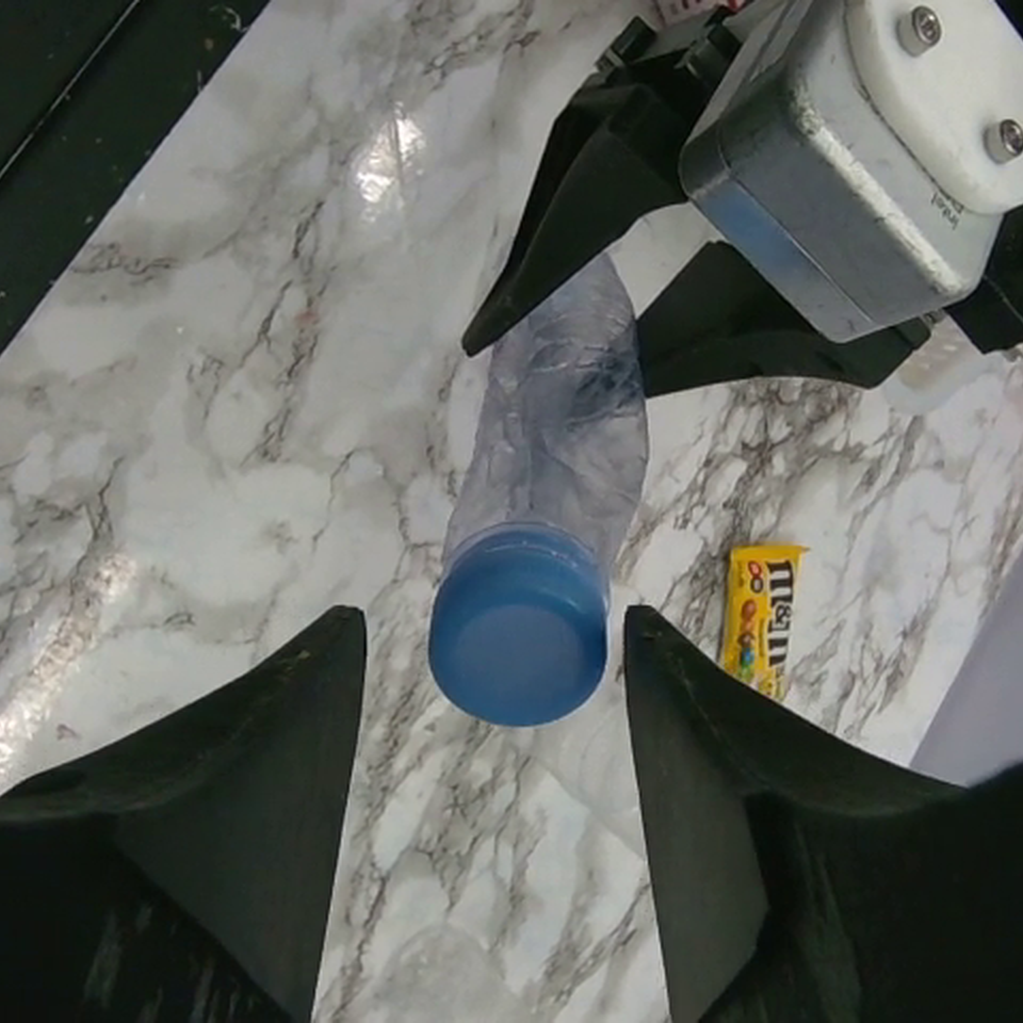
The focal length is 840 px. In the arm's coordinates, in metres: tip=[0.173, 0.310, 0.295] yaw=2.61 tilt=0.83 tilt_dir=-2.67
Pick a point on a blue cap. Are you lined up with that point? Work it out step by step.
Blue cap: at (516, 623)
Going straight down, the gripper lands at: (491, 626)
Gap right in the picture ≈ 0.002 m
Gap up in the picture ≈ 0.002 m
Picture right, in the arm's axes = (cos(yaw), sin(yaw)) = (cos(2.61), sin(2.61)) = (-0.862, 0.507)
Picture up, in the arm's axes = (-sin(yaw), cos(yaw)) = (-0.507, -0.862)
Move = gap right * picture right + gap up * picture up = 0.002 * (-0.862, 0.507) + 0.002 * (-0.507, -0.862) = (-0.003, -0.001) m
New position = tip + move = (0.173, 0.310) + (-0.003, -0.001) = (0.170, 0.309) m
Distance to move = sqrt((-0.003)^2 + (-0.001)^2) = 0.003 m
Lined up (within 0.02 m)? 0.003 < 0.02, so yes
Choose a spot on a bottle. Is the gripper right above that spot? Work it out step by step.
Bottle: at (550, 491)
Going straight down, the gripper lands at: (491, 626)
Gap right in the picture ≈ 0.030 m
Gap up in the picture ≈ 0.019 m
Picture right, in the arm's axes = (cos(yaw), sin(yaw)) = (cos(2.61), sin(2.61)) = (-0.862, 0.507)
Picture up, in the arm's axes = (-sin(yaw), cos(yaw)) = (-0.507, -0.862)
Move = gap right * picture right + gap up * picture up = 0.030 * (-0.862, 0.507) + 0.019 * (-0.507, -0.862) = (-0.035, -0.001) m
New position = tip + move = (0.173, 0.310) + (-0.035, -0.001) = (0.138, 0.309) m
Distance to move = sqrt((-0.035)^2 + (-0.001)^2) = 0.035 m
Lined up (within 0.02 m)? 0.035 >= 0.02, so no
